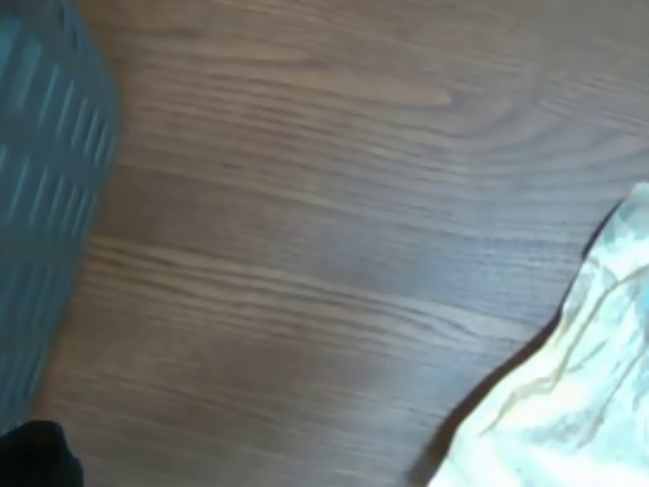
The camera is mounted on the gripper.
[request] Tell me the distance between the camera and the spot at pixel (303, 459). A rough figure will do.
[reply] 17 in
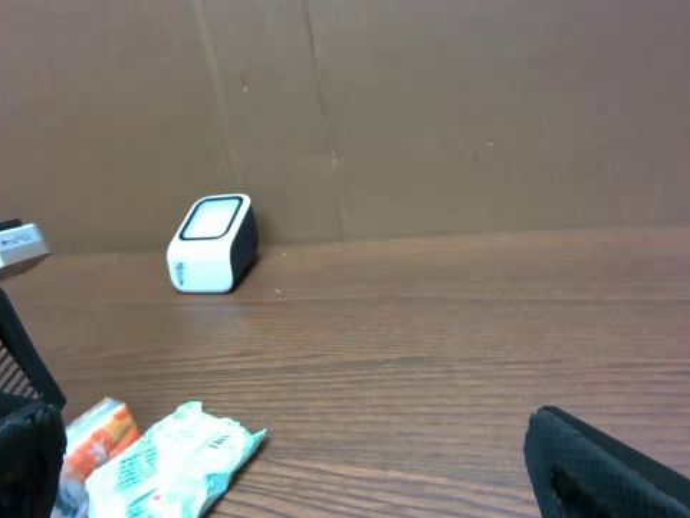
[request] Tell me the distance between the camera and the scanner at (212, 243). A rough figure will do.
[reply] 22 in
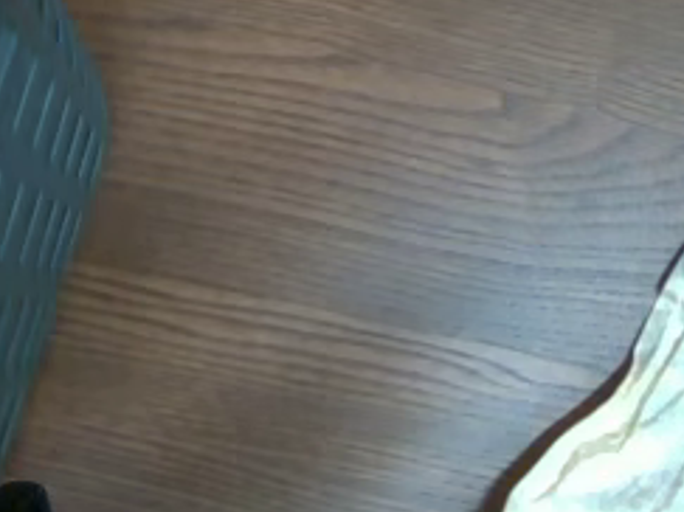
[request] Tell me the distance between the camera and the spot at pixel (643, 454). A rough figure will do.
[reply] 16 in
